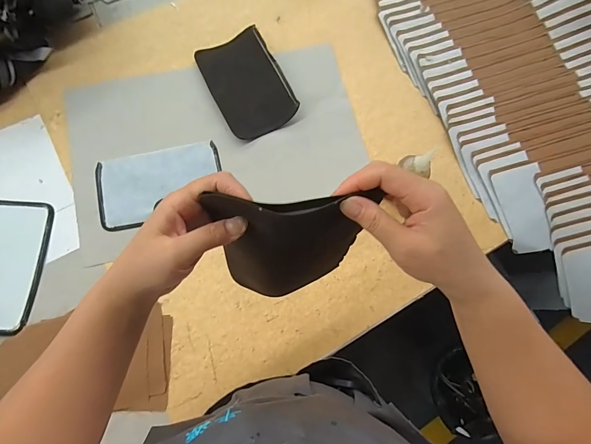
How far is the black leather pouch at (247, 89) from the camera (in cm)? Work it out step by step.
Opposite edges: (224, 43), (272, 131)
Real size ≈ 19.8 cm
Size in pixels = √((272 − 224)² + (131 − 43)²) = 100 px
Focal length ≈ 320 px
Depth = focal length × real size / size in pixels = 320 × 19.8 / 100 = 63.4 cm
